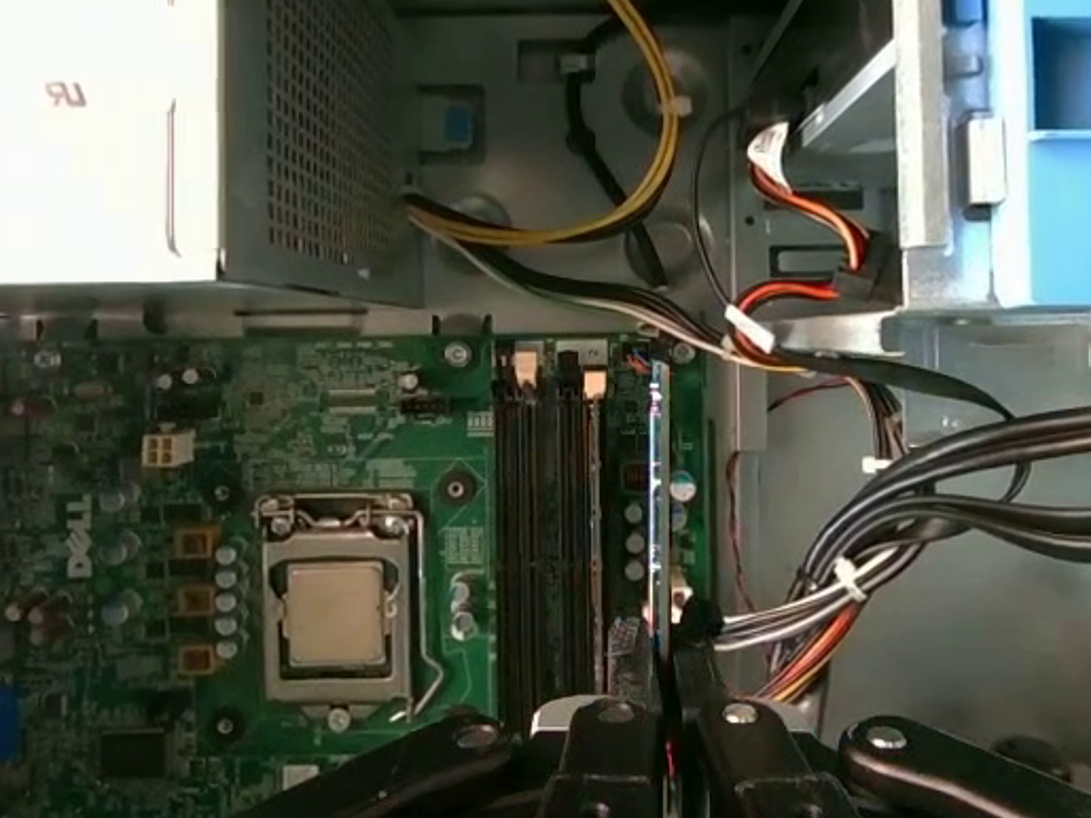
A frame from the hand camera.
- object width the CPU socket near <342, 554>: 0.048 m
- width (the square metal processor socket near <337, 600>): 0.031 m
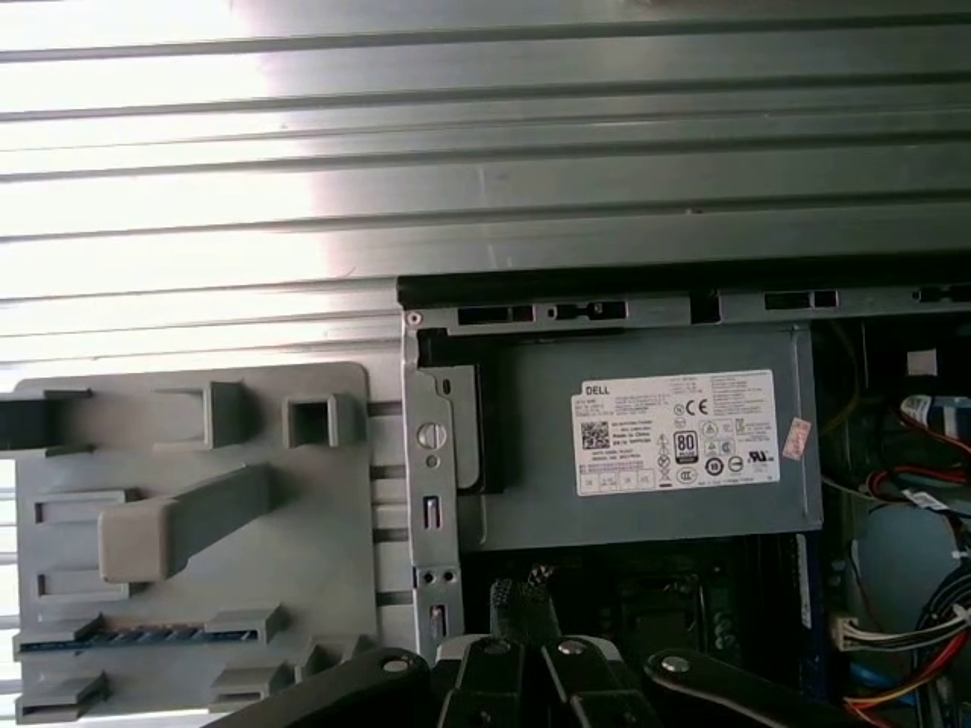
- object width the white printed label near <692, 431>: 0.041 m
